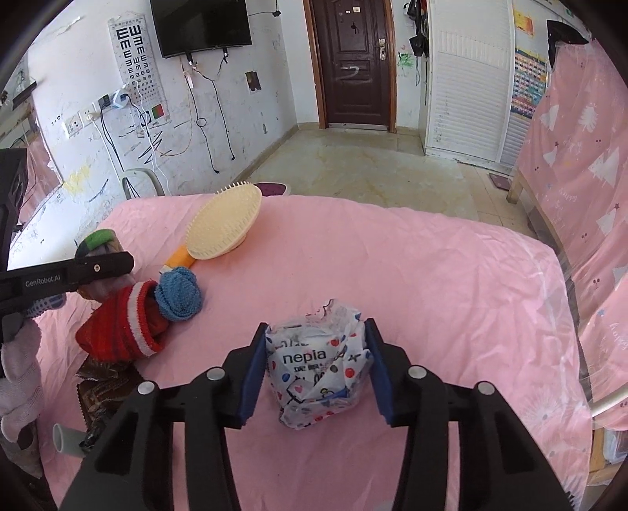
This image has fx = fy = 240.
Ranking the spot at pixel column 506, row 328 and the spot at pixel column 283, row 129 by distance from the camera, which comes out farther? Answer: the spot at pixel column 283, row 129
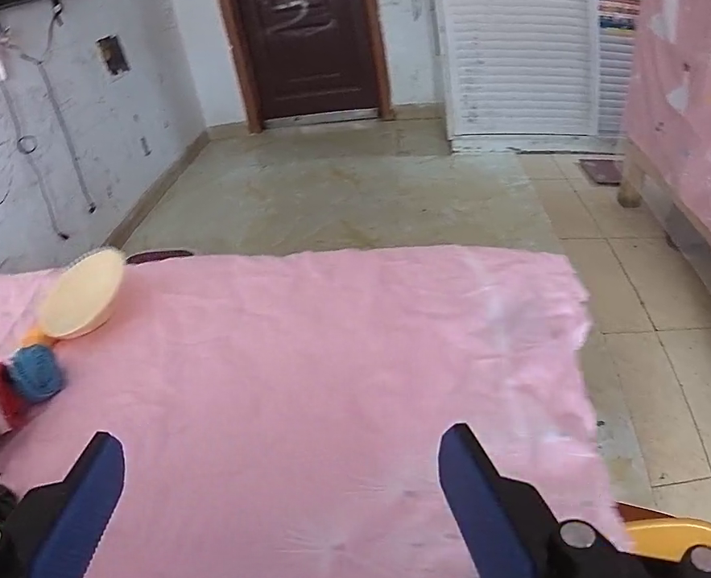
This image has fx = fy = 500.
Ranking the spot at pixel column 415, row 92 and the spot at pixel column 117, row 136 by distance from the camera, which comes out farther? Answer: the spot at pixel column 415, row 92
